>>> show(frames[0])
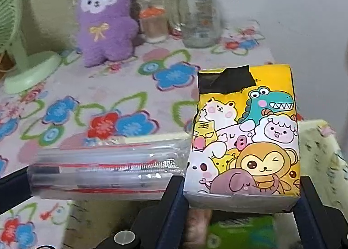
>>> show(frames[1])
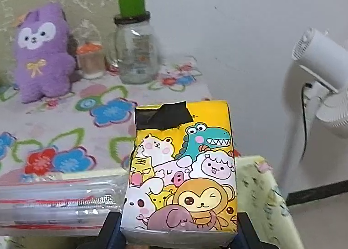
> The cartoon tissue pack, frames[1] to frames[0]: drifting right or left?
right
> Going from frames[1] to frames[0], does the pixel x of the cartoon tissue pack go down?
no
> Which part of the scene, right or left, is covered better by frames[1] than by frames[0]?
right
